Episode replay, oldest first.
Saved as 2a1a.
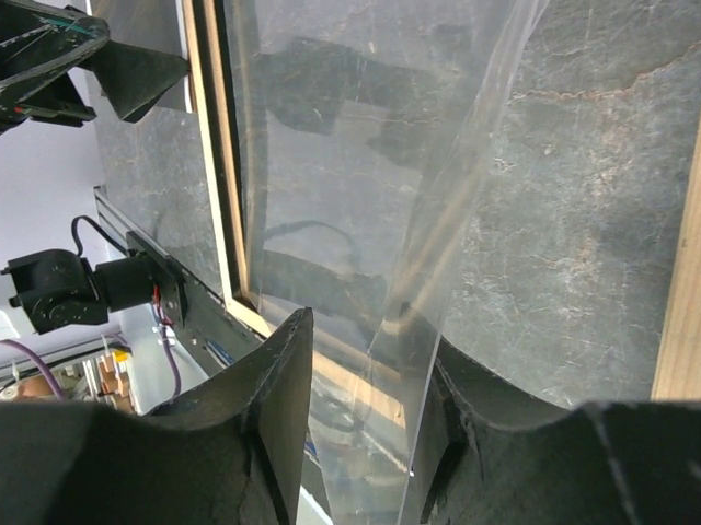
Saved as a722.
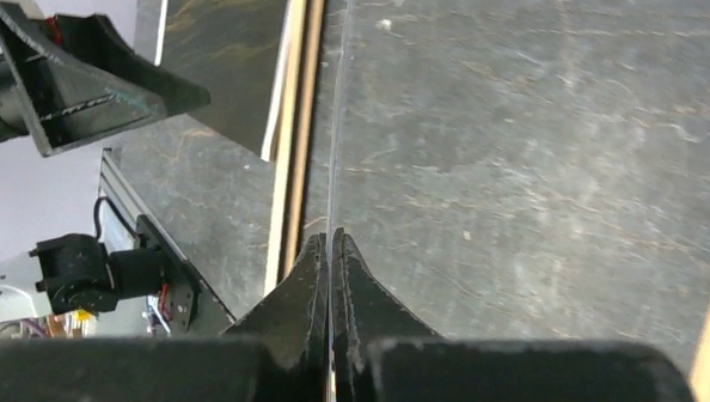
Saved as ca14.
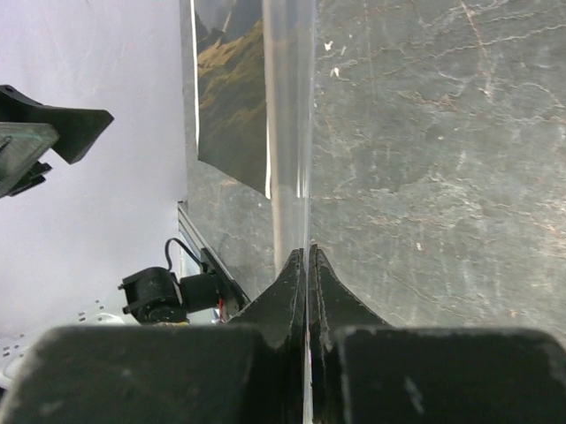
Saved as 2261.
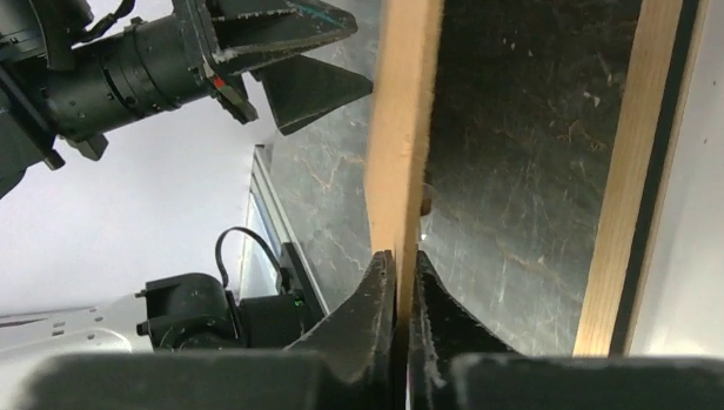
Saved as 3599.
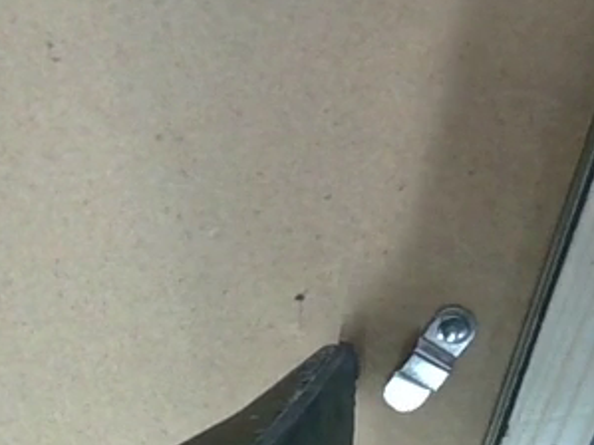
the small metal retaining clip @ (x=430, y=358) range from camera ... 151 millimetres
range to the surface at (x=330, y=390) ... 126 millimetres
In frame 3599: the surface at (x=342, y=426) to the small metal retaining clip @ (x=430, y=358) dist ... 24 millimetres
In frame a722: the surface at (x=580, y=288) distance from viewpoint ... 274 millimetres
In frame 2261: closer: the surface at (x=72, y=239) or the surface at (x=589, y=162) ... the surface at (x=589, y=162)
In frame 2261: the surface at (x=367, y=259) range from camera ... 402 millimetres
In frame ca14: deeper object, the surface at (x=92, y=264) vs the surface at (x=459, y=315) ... the surface at (x=92, y=264)
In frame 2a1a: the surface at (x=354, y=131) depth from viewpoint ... 251 millimetres
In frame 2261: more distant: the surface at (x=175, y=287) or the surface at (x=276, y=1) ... the surface at (x=175, y=287)
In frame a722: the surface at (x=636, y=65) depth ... 247 millimetres
